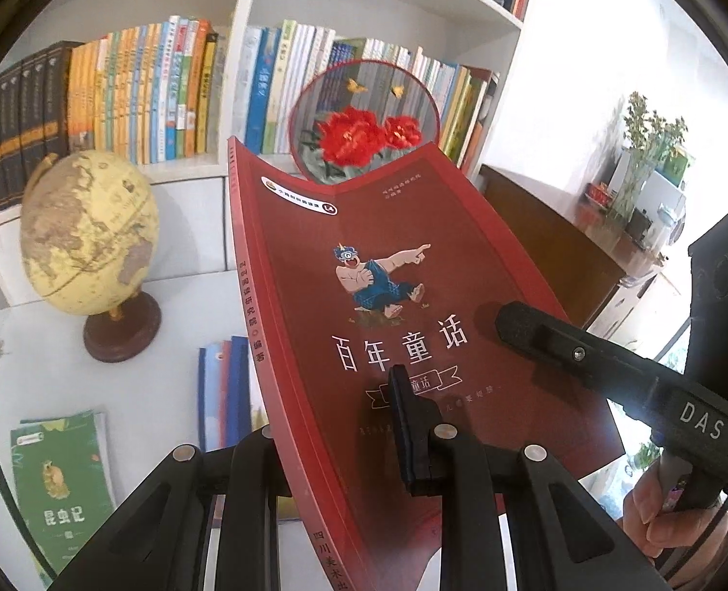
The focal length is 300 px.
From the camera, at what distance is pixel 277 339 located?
91 mm

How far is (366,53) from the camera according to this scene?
0.36 metres

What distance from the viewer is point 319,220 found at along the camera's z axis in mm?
175

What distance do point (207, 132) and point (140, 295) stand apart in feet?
0.90

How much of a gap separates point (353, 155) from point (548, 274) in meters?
0.40

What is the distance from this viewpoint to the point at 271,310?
0.10 m

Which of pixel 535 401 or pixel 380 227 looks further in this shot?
pixel 380 227

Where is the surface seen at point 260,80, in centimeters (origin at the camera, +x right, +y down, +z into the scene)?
(-14.8, -31.4, 33.1)

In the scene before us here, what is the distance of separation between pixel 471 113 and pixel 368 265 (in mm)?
542

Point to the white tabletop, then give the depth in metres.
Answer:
[177, 309], 0.392 metres

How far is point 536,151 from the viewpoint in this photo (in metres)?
0.60

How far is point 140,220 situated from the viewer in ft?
0.77

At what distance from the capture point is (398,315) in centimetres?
15.1

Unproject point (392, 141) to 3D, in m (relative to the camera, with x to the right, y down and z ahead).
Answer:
(0.039, -0.210, 0.367)

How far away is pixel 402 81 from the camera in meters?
0.31

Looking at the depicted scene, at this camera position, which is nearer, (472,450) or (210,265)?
(472,450)

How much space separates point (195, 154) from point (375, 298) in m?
0.41

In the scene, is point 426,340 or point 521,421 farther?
point 426,340
